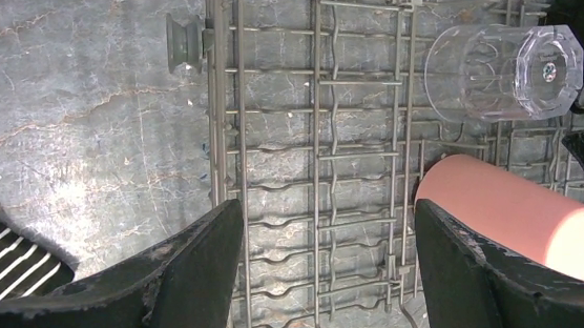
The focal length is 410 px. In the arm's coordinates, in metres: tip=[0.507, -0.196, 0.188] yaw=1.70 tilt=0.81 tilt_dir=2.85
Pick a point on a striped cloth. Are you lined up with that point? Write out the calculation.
Striped cloth: pixel (24, 270)
Going straight down, the gripper lands at: (241, 148)
Gap right in the image ≈ -0.138 m
Gap up in the image ≈ -0.067 m
Image right, in the arm's axes = (cos(yaw), sin(yaw)) = (cos(1.70), sin(1.70)) = (-0.129, 0.992)
Image up, in the arm's axes = (-sin(yaw), cos(yaw)) = (-0.992, -0.129)
Move = gap right × image right + gap up × image up = -0.138 × (-0.129, 0.992) + (-0.067) × (-0.992, -0.129) = (0.084, -0.128) m
New position = tip + move = (0.507, -0.196) + (0.084, -0.128) = (0.591, -0.324) m
Length of the move = √(0.084² + (-0.128)²) = 0.153 m
Lined up (within 0.02 m)? 0.153 ≥ 0.02, so no
